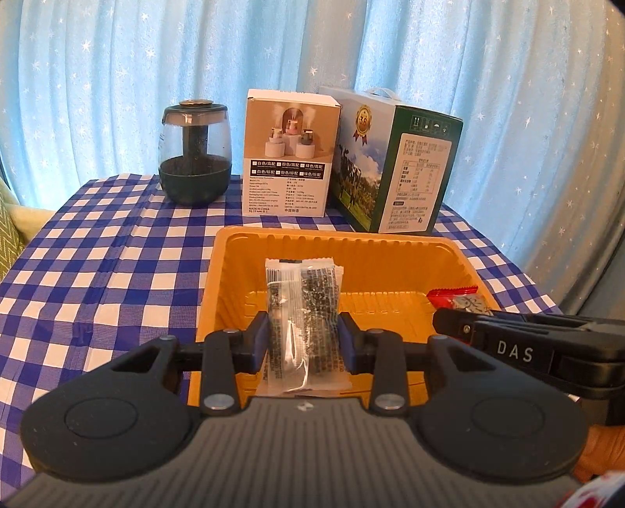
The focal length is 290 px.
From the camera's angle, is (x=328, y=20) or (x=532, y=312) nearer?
(x=532, y=312)

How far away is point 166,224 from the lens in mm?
407

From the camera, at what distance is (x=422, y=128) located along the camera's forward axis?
0.342 meters

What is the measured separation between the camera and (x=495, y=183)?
28.30 inches

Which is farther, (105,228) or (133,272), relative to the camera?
(105,228)

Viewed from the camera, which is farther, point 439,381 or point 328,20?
point 328,20

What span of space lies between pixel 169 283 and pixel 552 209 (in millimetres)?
1201

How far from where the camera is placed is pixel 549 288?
90.6cm

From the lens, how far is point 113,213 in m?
0.412

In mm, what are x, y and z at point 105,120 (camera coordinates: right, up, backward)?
(-586, 374, -653)

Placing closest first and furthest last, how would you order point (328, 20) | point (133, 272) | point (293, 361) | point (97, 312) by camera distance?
point (293, 361)
point (97, 312)
point (133, 272)
point (328, 20)

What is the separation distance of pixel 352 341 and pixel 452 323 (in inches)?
4.23

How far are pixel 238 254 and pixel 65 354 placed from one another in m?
0.214

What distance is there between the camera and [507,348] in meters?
0.101

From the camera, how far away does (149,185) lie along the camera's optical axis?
509 mm

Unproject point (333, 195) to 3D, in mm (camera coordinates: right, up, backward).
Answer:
(53, 93, -523)

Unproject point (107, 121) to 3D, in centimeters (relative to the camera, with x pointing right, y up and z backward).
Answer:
(-58.1, 37.1, -65.8)

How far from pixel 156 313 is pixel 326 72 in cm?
54.0

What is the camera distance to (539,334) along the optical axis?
85 mm

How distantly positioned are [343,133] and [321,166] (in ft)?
0.263

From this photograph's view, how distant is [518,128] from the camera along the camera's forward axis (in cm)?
61.0

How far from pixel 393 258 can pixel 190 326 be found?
9.04 inches

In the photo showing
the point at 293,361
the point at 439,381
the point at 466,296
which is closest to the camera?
the point at 439,381
